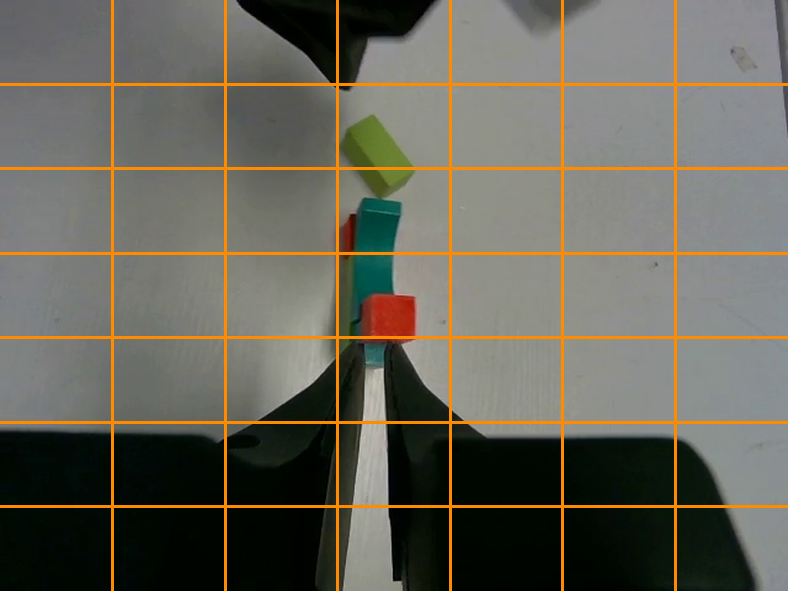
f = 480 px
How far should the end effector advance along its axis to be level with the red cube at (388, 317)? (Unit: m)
0.075 m
